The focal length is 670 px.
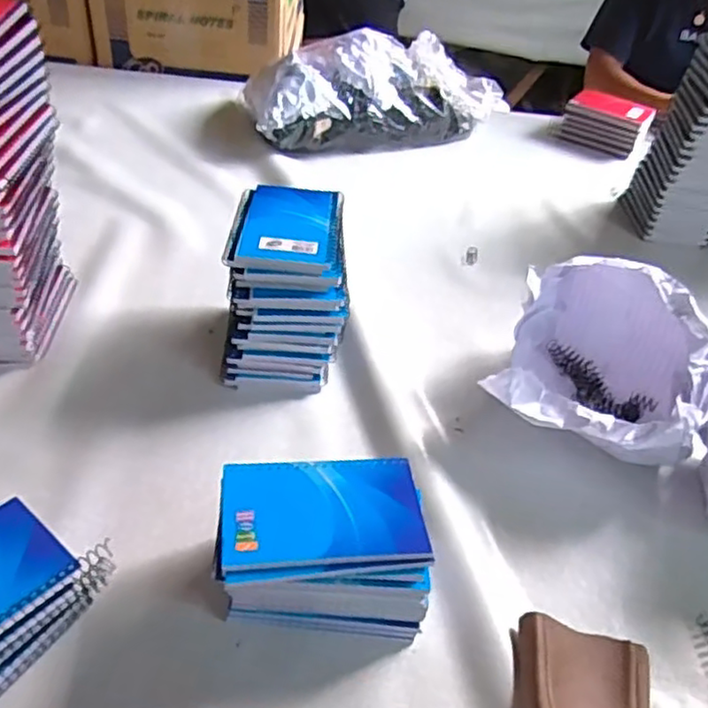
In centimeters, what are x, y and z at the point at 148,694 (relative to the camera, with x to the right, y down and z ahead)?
(-12.9, 21.4, 41.8)

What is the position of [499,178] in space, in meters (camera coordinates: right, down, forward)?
(0.238, -0.287, 1.090)

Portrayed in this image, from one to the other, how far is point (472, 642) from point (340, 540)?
13.0cm

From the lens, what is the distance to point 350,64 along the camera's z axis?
1050mm

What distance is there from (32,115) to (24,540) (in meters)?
0.357

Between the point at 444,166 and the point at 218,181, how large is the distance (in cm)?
38.5

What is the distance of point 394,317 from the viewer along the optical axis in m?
0.719

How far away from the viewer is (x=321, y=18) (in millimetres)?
2410

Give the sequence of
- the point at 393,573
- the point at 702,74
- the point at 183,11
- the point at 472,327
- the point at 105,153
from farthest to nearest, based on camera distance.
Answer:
1. the point at 183,11
2. the point at 105,153
3. the point at 702,74
4. the point at 472,327
5. the point at 393,573

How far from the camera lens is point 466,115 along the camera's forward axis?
1.148m

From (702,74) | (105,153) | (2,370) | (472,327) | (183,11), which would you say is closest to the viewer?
(2,370)

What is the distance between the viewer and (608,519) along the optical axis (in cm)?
56.7

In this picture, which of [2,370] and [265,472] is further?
[2,370]

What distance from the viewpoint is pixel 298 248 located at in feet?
1.905

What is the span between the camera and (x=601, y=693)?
428 millimetres

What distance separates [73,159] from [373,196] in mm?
437

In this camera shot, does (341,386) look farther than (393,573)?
Yes

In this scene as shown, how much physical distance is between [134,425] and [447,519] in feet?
0.921

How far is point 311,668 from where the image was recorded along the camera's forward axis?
1.453 feet

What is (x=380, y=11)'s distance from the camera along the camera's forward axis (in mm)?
2461

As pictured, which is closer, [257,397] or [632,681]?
[632,681]

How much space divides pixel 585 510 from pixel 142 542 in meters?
0.365

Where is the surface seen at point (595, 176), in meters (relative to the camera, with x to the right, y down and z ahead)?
(0.404, -0.297, 1.116)
